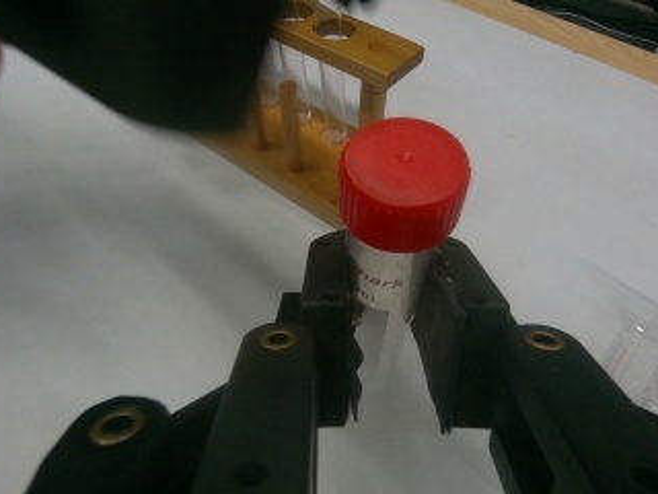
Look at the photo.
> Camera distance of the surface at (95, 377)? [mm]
Approx. 206 mm.
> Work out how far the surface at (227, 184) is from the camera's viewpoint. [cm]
Approx. 28.3 cm.
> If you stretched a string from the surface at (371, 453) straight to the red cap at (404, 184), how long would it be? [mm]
Approx. 160 mm.
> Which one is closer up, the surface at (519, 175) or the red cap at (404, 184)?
The red cap at (404, 184).
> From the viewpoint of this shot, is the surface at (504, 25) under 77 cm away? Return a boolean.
True
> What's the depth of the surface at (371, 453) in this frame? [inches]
Approx. 7.4 in.
